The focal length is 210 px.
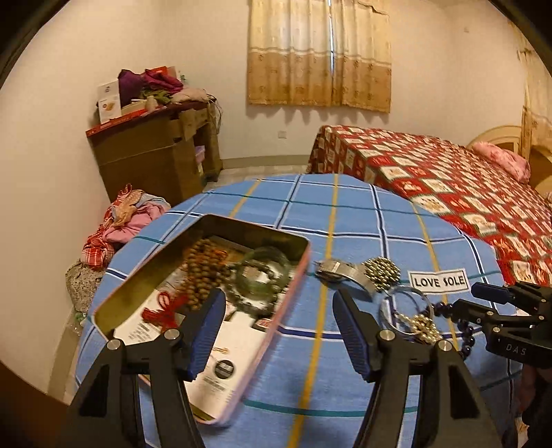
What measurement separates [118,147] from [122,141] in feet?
0.151

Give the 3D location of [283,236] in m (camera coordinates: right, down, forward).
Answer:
(0.005, -0.002, 0.237)

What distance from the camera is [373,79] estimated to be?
1.550 meters

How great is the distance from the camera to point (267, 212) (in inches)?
13.47

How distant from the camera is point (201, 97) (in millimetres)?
1218

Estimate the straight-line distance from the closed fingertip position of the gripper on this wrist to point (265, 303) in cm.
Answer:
8.6

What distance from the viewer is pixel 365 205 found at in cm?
35.0

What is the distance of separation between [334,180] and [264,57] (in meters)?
1.870

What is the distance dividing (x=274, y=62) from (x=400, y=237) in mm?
2036

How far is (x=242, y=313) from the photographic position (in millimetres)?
201

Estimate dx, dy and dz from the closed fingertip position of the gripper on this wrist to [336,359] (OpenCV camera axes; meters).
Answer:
(0.051, 0.073, 0.030)

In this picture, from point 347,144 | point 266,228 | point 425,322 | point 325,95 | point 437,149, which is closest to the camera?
point 425,322

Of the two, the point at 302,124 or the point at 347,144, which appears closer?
the point at 347,144

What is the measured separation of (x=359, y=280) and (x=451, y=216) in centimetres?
33.6

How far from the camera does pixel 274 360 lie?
0.164 metres

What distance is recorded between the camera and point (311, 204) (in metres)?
0.357

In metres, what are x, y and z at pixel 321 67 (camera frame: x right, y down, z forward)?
(0.410, -1.630, 1.510)

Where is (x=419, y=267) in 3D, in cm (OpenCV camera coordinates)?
(18.6, 4.0, 23.6)

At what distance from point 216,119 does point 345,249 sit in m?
2.069

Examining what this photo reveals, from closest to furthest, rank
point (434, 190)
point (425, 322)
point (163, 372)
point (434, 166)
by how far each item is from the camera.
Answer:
point (163, 372), point (425, 322), point (434, 190), point (434, 166)

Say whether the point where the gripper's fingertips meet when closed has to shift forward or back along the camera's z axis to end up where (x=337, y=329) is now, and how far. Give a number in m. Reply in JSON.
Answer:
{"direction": "forward", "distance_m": 0.054}

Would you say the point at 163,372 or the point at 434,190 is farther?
the point at 434,190

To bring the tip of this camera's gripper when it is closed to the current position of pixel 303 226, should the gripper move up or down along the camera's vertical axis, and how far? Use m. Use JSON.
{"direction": "up", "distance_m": 0.052}

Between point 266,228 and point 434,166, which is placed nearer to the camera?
point 266,228

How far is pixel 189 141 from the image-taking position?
1.108 metres

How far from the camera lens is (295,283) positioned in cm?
18.3

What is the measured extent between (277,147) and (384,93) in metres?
1.341
